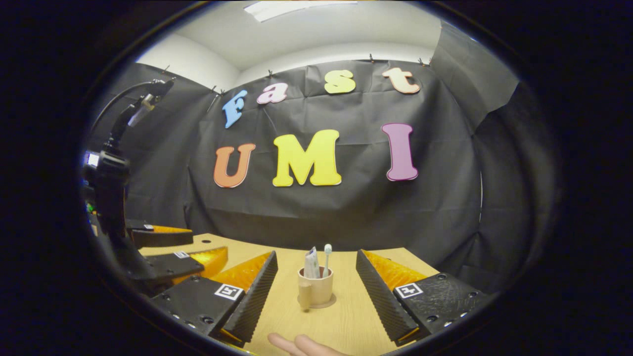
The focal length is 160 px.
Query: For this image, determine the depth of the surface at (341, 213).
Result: 28.2 in
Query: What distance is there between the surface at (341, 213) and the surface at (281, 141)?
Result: 21.8 in
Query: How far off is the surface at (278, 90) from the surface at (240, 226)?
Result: 43.3 in
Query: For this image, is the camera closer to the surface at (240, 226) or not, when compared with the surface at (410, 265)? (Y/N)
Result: N
